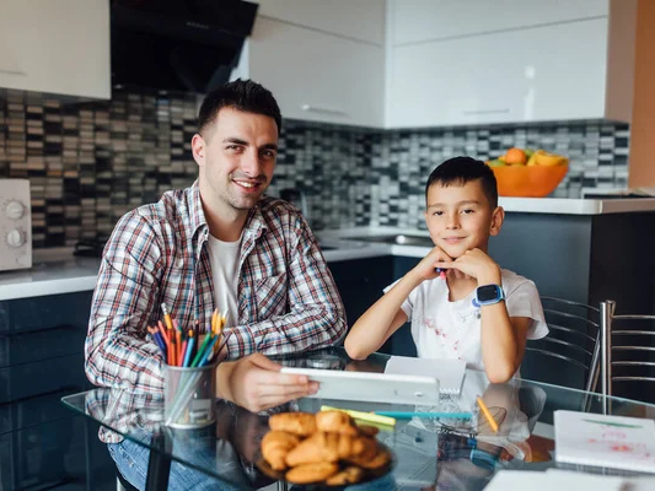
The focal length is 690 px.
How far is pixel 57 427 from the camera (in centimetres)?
208

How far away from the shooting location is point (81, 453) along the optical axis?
2.13m

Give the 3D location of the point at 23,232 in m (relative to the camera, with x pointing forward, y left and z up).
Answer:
(2.15, 0.95, 0.04)

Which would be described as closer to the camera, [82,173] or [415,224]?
[82,173]

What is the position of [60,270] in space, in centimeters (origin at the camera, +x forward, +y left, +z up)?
(222, 86, -8)

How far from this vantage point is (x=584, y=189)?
3117mm

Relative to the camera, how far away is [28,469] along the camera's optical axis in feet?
6.61

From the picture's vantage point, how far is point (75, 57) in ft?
7.52

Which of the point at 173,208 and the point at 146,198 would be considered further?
the point at 146,198

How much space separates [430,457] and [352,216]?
2928mm

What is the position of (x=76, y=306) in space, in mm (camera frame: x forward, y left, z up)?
(2089, 759, -184)

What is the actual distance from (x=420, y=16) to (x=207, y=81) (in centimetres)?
117

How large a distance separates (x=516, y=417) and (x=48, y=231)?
6.66 ft

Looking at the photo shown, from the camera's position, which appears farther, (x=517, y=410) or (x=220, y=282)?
(x=220, y=282)

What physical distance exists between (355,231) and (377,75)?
2.87ft

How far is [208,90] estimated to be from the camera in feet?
9.42

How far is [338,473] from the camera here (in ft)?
2.78

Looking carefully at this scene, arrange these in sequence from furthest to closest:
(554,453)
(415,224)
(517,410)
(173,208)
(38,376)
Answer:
(415,224)
(38,376)
(173,208)
(517,410)
(554,453)

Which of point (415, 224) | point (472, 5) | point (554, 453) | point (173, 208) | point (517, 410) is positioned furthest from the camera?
point (415, 224)

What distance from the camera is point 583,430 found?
40.5 inches

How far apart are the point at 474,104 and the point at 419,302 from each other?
5.83ft

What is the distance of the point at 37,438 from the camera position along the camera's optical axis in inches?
80.0

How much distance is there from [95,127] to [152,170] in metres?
0.31
